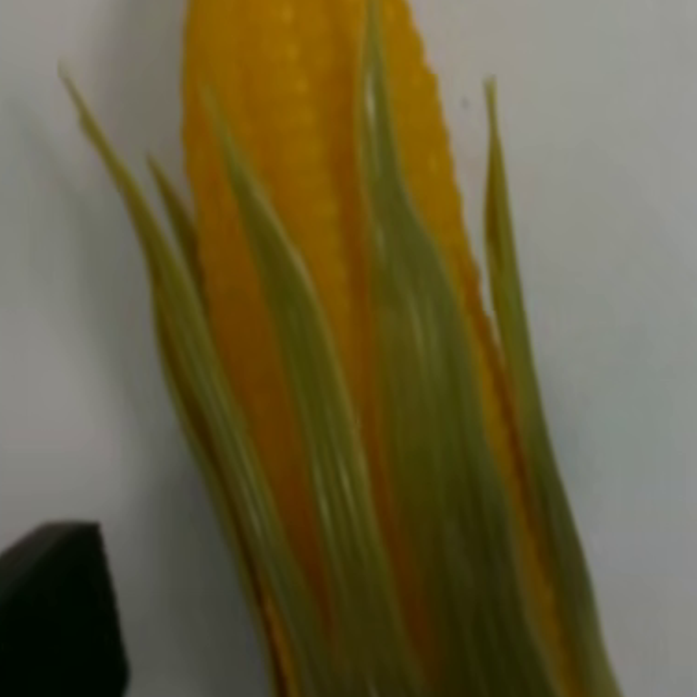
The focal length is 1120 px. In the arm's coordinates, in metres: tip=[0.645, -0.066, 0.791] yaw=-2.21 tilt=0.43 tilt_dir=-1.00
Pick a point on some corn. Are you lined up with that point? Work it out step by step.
Corn: pixel (354, 374)
Where the gripper would land: (494, 531)
Error right in the picture: about -0.017 m
Error up in the picture: about 0.019 m
Picture right, in the arm's axes = (cos(yaw), sin(yaw)) = (cos(-2.21), sin(-2.21)) = (-0.597, -0.803)
Picture up, in the arm's axes = (-sin(yaw), cos(yaw)) = (0.803, -0.597)
Move = error right * picture right + error up * picture up = -0.017 * (-0.597, -0.803) + 0.019 * (0.803, -0.597) = (0.025, 0.002) m
Target = tip + move = (0.645, -0.066) + (0.025, 0.002) = (0.670, -0.064) m
Length of the move = sqrt(0.025^2 + 0.002^2) = 0.025 m
Lined up (within 0.02 m)? 0.025 >= 0.02, so no
